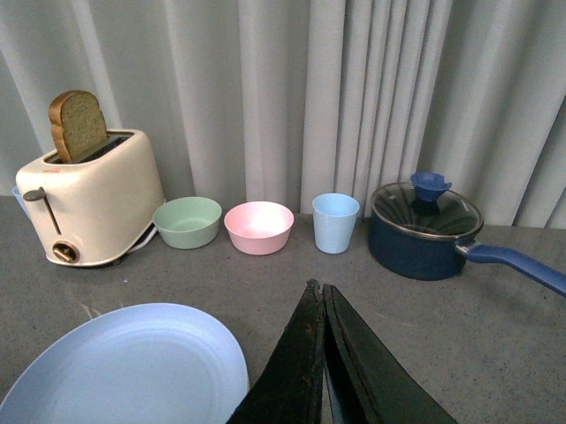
<question>what depth is the light blue plate at pixel <125, 366> at</question>
<answer>384 mm</answer>
<question>Where along the depth axis is the spot at <491, 287>, counting from the camera?</question>
<answer>519 mm</answer>
<question>Check: the spot at <503, 336> nearer than 230 mm to camera? Reply YES or NO.</question>
<answer>NO</answer>
<question>quick q: the spot at <217, 315> farther from cam than the spot at <248, 273>? Reply YES or NO.</question>
<answer>NO</answer>
<question>How far does the camera sit from the spot at <185, 118>?</question>
<answer>614 mm</answer>
<question>How much distance separates the camera from the spot at <84, 48>?</question>
<answer>579 mm</answer>
